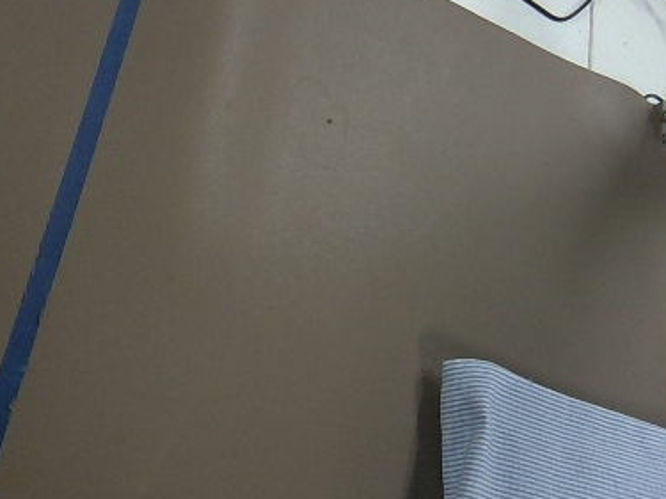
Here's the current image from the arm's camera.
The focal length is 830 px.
the spot at (570, 11)-the spot at (437, 483) closer to camera - The spot at (437, 483)
measured depth of the spot at (173, 162) - 39.4 centimetres
distant one of the spot at (658, 419), the spot at (4, 15) - The spot at (658, 419)
the spot at (658, 419) to the spot at (570, 11) dist - 38.7 centimetres
depth at the spot at (517, 430) - 45.5 centimetres
range to the spot at (313, 82) - 44.7 centimetres
range the spot at (437, 483) to the spot at (517, 430) - 5.9 centimetres
